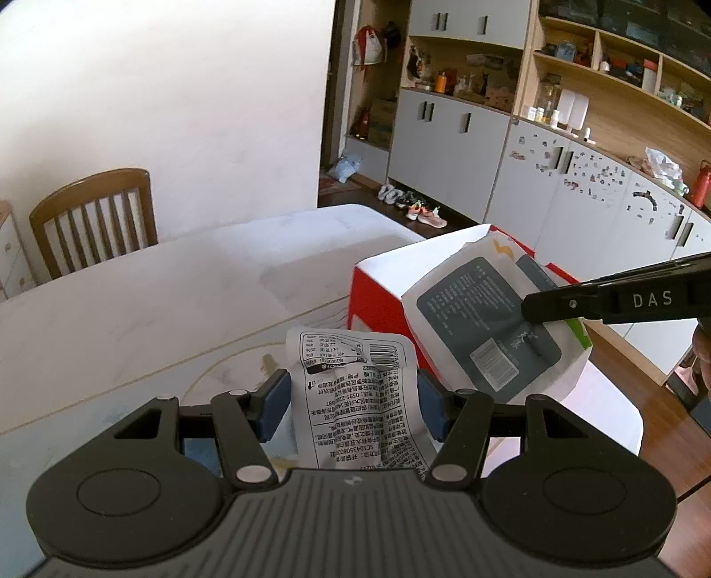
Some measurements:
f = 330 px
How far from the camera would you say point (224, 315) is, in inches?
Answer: That's 16.4 in.
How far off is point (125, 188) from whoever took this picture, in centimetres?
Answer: About 84.0 cm from the camera.
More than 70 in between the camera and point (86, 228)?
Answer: nope
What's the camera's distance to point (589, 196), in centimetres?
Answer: It's 143.9 cm away.
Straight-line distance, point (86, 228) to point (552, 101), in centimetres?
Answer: Somewhere around 251.7 cm.
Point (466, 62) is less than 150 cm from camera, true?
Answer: nope
